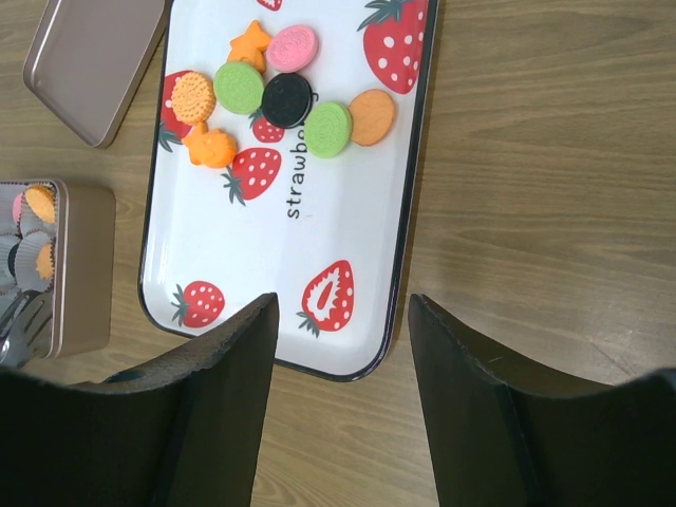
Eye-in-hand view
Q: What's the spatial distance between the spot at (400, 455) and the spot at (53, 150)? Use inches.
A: My estimate is 20.6 inches.
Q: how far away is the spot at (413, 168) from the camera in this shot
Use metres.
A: It's about 0.296 metres away.
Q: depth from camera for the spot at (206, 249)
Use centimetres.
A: Maybe 39.1 centimetres.
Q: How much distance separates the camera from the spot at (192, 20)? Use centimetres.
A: 39.3 centimetres.
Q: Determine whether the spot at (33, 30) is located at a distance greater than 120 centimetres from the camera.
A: No.
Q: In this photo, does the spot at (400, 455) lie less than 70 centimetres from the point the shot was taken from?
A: Yes.
